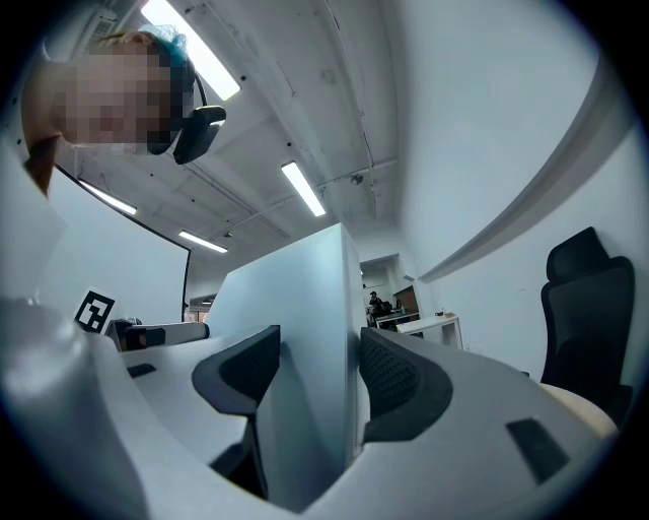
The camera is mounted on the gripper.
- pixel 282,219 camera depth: 365 centimetres
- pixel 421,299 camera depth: 263 centimetres
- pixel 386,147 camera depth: 183 centimetres
